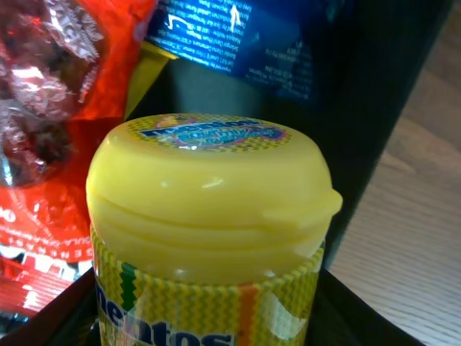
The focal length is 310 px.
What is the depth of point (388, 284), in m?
0.202
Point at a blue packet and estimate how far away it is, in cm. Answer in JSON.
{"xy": [273, 42], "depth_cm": 12.7}
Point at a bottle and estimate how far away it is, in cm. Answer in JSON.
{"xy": [213, 200], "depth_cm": 5.8}
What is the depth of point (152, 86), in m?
0.169
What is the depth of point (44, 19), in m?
0.099
